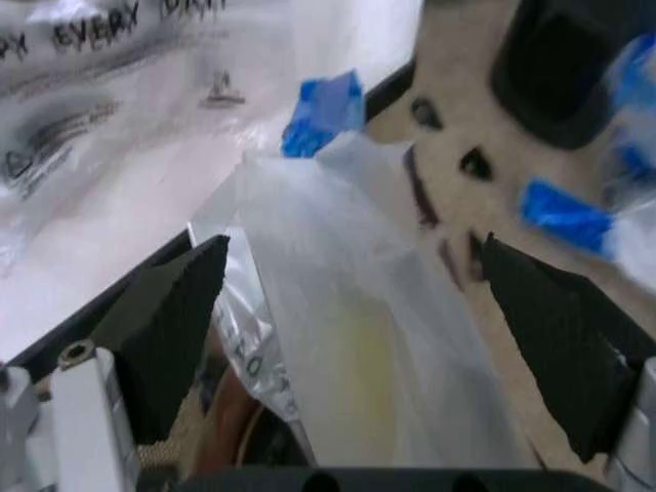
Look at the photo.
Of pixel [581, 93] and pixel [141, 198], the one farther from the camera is pixel [581, 93].
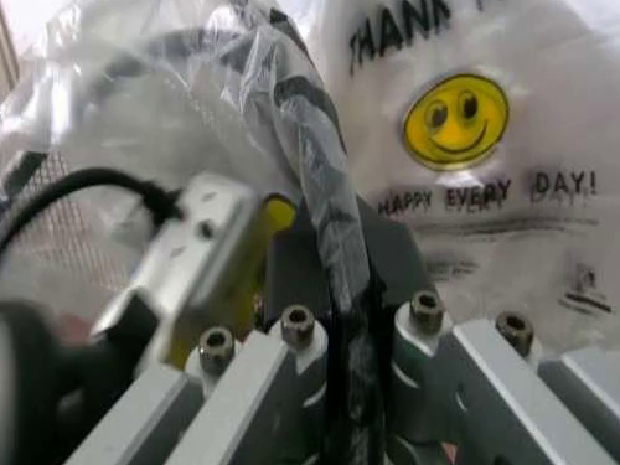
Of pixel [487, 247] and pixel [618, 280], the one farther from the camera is pixel [487, 247].
